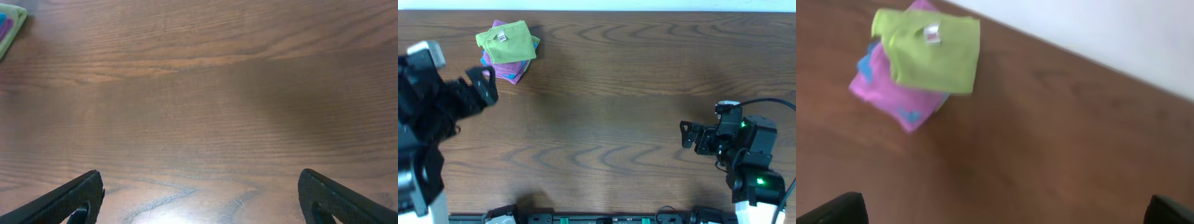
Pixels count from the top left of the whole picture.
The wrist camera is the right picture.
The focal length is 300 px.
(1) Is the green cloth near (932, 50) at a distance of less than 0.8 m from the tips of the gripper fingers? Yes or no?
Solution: Yes
